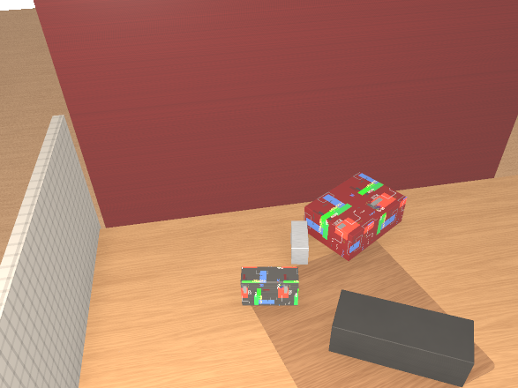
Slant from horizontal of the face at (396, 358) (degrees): 90 deg
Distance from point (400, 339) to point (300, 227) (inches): 12.2 in
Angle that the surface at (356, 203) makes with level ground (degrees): 0 deg
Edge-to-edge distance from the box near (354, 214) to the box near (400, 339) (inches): 5.2 in
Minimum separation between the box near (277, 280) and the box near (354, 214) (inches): 5.0 in
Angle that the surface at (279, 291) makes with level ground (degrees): 90 deg
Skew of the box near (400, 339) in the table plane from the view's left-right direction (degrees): 19 deg
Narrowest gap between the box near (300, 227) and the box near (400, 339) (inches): 5.0 in
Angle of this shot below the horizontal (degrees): 38 deg
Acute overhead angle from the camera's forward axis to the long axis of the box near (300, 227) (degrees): 3 deg
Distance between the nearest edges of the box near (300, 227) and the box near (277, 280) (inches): 2.6 in
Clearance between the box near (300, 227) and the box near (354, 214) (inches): 0.4 in
